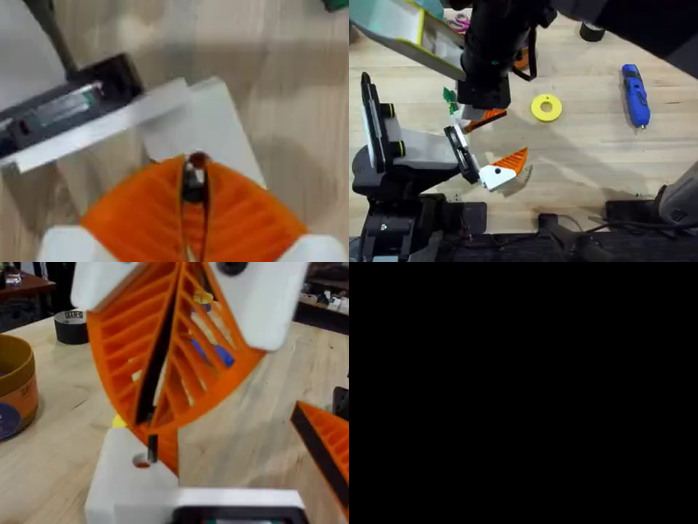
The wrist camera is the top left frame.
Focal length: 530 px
<question>Hey, which is nearer the camera, the surface at [173, 160] or the surface at [307, 135]?</question>
<answer>surface at [173, 160]</answer>
<question>Hey, which is nearer the camera, the surface at [153, 73] or the screw located at [195, 178]?</question>
<answer>screw located at [195, 178]</answer>
<question>Hey, which is nearer the camera, the surface at [95, 55] or the surface at [156, 133]?</question>
<answer>surface at [156, 133]</answer>
<question>Hey, which is nearer the camera, the surface at [6, 197] or the surface at [32, 40]?</question>
<answer>surface at [32, 40]</answer>
